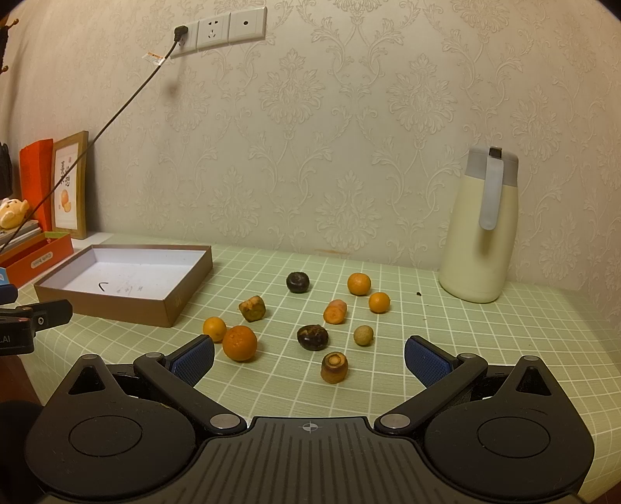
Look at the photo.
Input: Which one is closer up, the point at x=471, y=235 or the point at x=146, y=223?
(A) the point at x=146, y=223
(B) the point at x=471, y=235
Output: B
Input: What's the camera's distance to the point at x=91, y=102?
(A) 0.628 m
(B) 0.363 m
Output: A
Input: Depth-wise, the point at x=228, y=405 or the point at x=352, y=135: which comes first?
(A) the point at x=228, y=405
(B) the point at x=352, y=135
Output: A
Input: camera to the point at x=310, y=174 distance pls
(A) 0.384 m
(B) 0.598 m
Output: B
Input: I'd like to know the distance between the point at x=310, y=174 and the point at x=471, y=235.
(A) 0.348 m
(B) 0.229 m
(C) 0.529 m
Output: A
